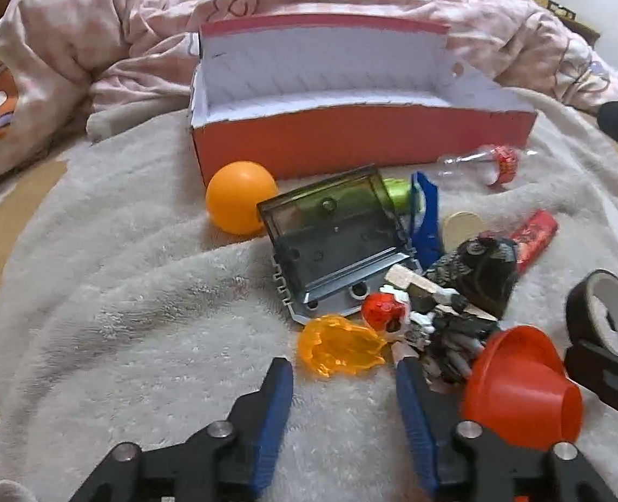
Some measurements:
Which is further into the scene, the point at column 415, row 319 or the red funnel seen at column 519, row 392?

The point at column 415, row 319.

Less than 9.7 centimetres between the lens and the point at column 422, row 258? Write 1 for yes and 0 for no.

0

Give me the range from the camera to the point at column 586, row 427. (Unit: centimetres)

9.8 centimetres.

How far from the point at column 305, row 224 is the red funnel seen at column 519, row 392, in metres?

0.112 metres.

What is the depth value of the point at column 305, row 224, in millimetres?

152 millimetres.

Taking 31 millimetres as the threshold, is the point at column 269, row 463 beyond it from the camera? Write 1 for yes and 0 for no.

1

